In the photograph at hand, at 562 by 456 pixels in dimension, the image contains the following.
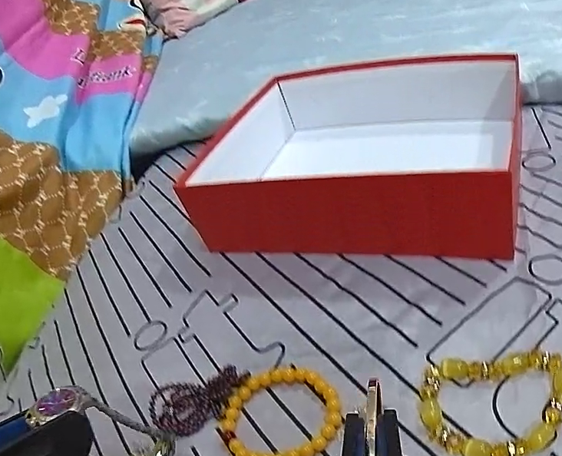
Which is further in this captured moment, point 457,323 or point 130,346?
point 130,346

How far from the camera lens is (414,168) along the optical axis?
0.369 m

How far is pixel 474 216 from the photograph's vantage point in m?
0.254

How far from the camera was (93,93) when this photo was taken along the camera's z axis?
0.642m

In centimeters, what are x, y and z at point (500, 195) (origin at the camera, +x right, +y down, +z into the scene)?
(11.6, -2.1, 23.8)

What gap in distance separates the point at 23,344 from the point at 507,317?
1.359 ft

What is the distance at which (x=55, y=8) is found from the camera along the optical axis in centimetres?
70.7

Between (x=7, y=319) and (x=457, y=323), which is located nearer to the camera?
(x=457, y=323)

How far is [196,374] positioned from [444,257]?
0.171 meters

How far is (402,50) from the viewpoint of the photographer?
1.622ft

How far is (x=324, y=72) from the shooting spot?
0.432 meters

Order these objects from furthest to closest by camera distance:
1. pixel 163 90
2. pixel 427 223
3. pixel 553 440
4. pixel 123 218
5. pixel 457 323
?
1. pixel 163 90
2. pixel 123 218
3. pixel 427 223
4. pixel 457 323
5. pixel 553 440

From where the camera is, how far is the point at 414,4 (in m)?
0.635

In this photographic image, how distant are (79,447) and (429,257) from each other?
0.742 feet

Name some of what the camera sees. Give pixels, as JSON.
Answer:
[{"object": "yellow stone bracelet", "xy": [497, 407]}, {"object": "dark purple bead string", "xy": [193, 403]}, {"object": "thin gold bangle", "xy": [371, 449]}, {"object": "orange bead bracelet", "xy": [282, 418]}]

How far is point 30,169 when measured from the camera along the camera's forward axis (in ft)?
1.678

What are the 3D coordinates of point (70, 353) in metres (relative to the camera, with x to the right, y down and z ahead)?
(-0.171, 0.091, 0.344)

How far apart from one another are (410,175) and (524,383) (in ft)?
0.417
